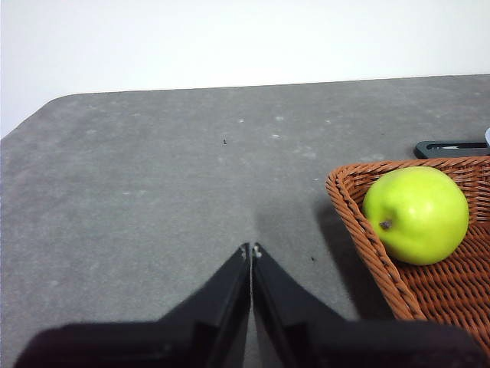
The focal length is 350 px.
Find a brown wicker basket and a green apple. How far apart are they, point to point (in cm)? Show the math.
Brown wicker basket: pixel (446, 291), depth ~ 25.5 cm
Green apple: pixel (414, 206), depth ~ 24.1 cm
Difference in the image plane ~ 7.0 cm
Depth difference = 25.5 - 24.1 = 1.4 cm
Straight-line distance = sqrt(difference in the image plane**2 + depth difference**2) = sqrt(7.0**2 + 1.4**2) = 7.1 cm
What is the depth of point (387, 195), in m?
0.253
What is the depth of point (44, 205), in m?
0.385
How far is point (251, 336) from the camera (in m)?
0.242
